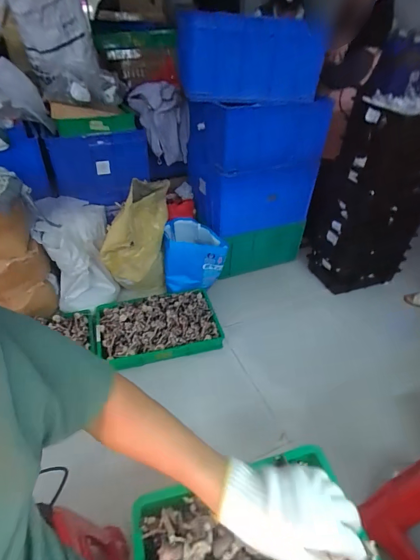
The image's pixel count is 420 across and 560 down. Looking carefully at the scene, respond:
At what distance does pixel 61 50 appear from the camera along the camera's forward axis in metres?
1.428

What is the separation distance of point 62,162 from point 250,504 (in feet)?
5.123

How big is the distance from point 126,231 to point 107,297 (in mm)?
396

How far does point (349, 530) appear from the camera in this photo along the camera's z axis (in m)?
0.355

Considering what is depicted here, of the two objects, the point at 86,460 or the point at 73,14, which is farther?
the point at 73,14

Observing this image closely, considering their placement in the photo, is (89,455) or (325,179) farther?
(325,179)

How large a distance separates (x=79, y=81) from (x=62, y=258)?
2.377 ft

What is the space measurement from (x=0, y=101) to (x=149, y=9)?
1404mm

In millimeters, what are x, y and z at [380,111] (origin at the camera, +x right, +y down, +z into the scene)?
(703, -694, 1331)

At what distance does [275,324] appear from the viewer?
5.854ft

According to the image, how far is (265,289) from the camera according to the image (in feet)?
6.081

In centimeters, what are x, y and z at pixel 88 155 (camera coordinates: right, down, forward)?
(-57.2, -58.5, 152.3)

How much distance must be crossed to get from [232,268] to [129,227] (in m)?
0.662

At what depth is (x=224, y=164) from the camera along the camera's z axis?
1.693 meters

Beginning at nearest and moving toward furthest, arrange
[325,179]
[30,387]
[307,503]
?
[30,387] < [307,503] < [325,179]

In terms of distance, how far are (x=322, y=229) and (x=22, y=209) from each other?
145.0cm

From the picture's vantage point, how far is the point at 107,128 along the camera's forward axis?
146.3 cm

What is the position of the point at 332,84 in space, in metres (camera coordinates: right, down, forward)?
(0.648, -1.031, 1.709)

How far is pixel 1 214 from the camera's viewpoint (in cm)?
116.8

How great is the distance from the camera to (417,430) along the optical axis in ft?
4.287

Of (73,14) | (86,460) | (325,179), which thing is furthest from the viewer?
(325,179)

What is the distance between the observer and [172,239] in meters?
1.568

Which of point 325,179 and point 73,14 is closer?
point 73,14
